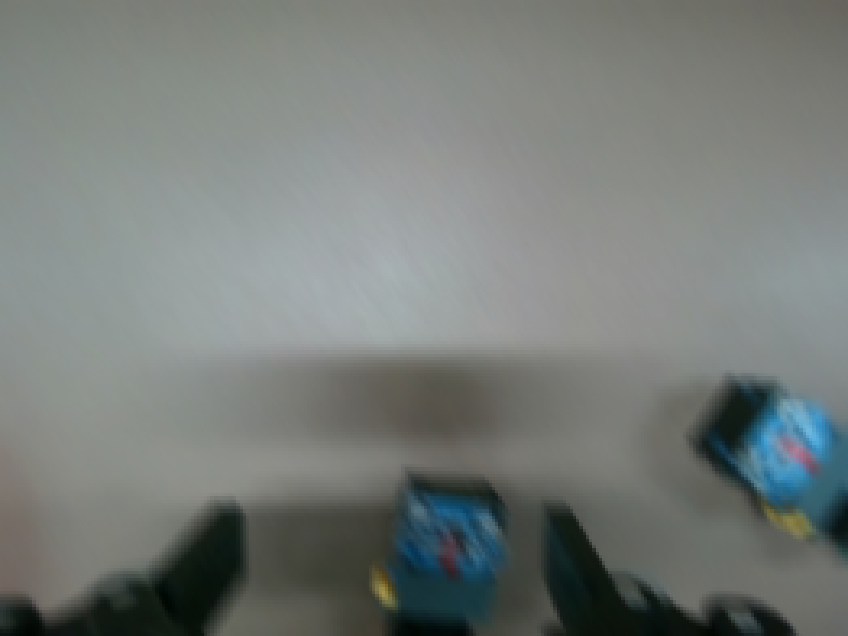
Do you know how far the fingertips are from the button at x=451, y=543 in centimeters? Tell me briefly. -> Estimated at 2.1 centimeters.
